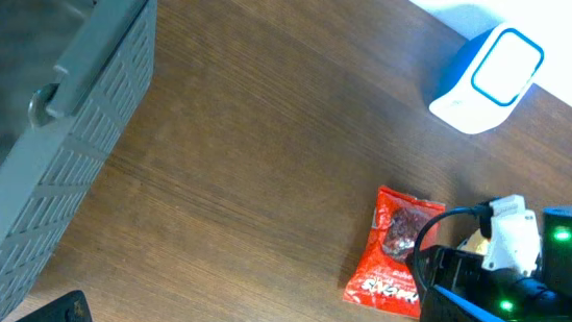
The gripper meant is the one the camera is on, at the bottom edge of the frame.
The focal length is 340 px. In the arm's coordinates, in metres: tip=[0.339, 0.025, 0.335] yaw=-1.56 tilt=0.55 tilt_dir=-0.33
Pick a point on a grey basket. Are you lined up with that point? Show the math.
Grey basket: at (107, 56)
Spot straight below the gripper: (202, 229)
Offset right in the image ~ -0.058 m
Offset up in the image ~ 0.100 m
Image right, in the arm's axes = (cos(yaw), sin(yaw)) = (cos(-1.56), sin(-1.56)) = (0.011, -1.000)
Image up, in the arm's axes = (-sin(yaw), cos(yaw)) = (1.000, 0.011)
Move = offset right * image right + offset up * image up = -0.058 * (0.011, -1.000) + 0.100 * (1.000, 0.011) = (0.099, 0.059) m
Target = tip + move = (0.339, 0.025) + (0.099, 0.059) = (0.438, 0.084) m
Length of the move = sqrt(0.099**2 + 0.059**2) = 0.115 m
Lined up (within 0.02 m)? 0.115 >= 0.02, so no
